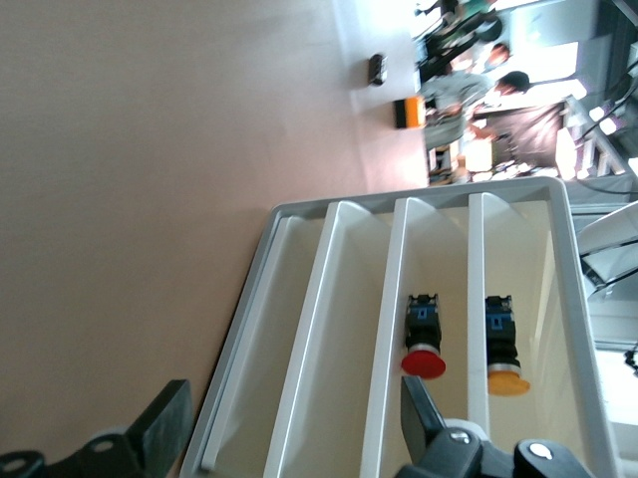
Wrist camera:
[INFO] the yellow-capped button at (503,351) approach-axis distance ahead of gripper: 131mm
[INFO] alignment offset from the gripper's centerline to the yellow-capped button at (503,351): right by 151mm, down by 33mm
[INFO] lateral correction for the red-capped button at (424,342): right
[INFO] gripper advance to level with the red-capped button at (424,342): 180mm
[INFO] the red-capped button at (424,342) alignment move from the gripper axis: right by 102mm, down by 43mm
